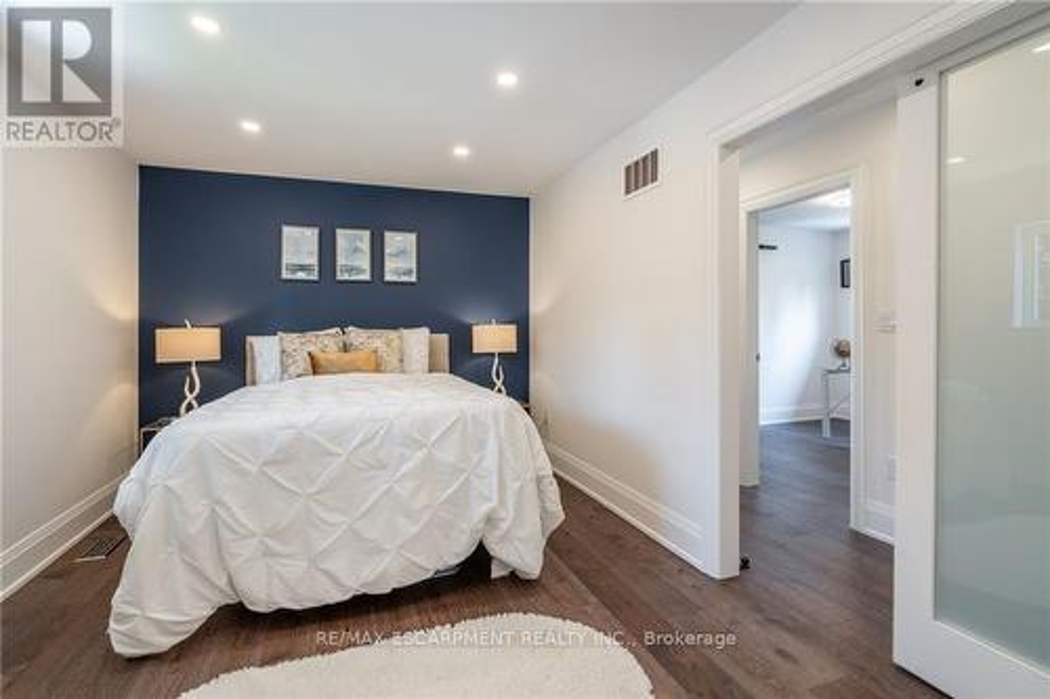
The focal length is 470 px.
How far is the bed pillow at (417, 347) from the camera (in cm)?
402.7
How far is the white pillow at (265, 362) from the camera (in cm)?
373.0
